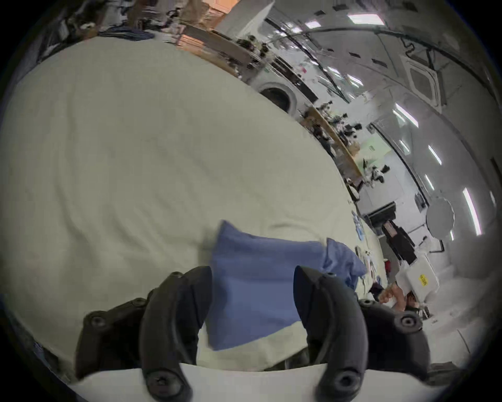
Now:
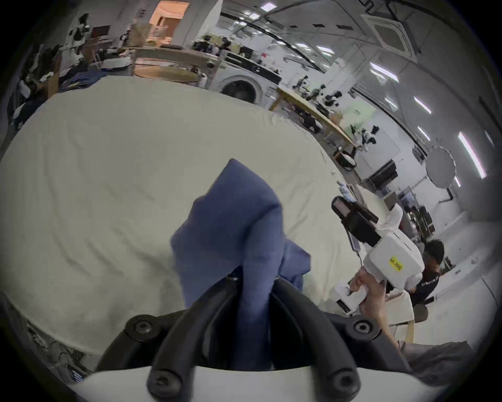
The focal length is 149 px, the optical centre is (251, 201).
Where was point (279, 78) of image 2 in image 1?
[315, 97]
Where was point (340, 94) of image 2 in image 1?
[359, 127]
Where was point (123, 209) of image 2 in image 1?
[181, 178]
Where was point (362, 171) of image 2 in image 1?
[363, 206]
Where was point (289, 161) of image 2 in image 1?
[322, 180]
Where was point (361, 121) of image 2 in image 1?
[374, 158]
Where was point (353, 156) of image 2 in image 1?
[358, 190]
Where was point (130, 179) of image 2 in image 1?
[192, 146]
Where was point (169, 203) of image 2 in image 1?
[237, 189]
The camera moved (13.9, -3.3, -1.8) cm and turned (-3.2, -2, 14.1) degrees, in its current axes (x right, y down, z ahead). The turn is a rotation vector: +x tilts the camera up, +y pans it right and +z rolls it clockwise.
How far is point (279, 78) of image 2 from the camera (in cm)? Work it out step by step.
In image 1: (315, 97)
Lens distortion: too large to triangulate
Depth ≈ 107.3 cm
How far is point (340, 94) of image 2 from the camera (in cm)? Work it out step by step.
In image 1: (359, 127)
Lens distortion: too large to triangulate
Depth ≈ 303.7 cm
